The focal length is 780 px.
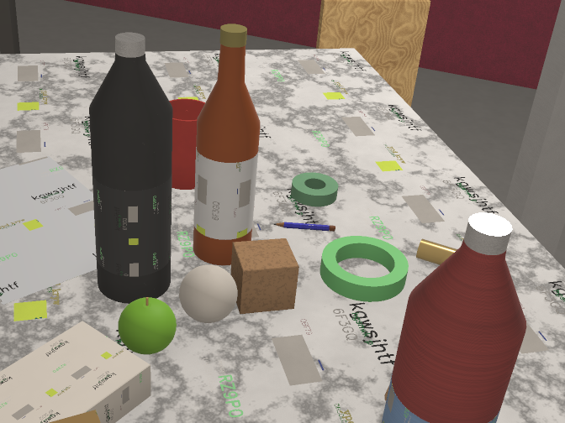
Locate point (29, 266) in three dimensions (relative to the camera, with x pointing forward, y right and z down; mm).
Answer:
(964, -313, 68)

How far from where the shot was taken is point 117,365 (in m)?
0.770

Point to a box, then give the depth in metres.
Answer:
(264, 275), 0.899 metres

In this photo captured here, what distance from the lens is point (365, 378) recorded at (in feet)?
2.779

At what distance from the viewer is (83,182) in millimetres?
1146

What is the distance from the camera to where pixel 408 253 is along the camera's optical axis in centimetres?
106.0

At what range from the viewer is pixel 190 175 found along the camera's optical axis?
1142mm

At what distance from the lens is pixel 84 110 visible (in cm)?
135.2

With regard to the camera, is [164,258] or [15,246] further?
[15,246]

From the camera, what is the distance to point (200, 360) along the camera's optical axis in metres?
0.849

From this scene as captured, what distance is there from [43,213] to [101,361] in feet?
1.180

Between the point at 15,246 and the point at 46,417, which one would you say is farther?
the point at 15,246

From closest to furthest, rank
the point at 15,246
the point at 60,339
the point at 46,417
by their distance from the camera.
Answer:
the point at 46,417
the point at 60,339
the point at 15,246

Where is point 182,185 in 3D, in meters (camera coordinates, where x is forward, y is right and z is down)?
(1.149, -0.148, -0.038)

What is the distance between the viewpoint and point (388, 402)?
633 mm

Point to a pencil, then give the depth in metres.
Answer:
(307, 227), 1.085 metres

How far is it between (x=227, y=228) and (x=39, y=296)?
23.8 centimetres

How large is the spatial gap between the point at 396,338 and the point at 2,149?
2.249 feet

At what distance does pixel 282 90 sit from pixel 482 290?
1.009 metres
